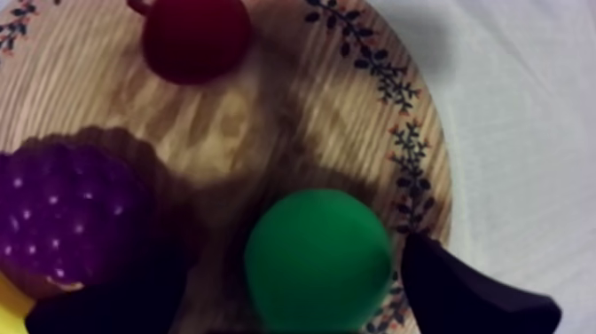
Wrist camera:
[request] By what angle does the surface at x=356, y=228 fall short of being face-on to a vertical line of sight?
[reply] 30°.
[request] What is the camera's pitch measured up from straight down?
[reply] 9°.
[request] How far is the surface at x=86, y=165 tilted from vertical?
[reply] 52°.
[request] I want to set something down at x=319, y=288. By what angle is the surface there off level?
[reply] 9°.
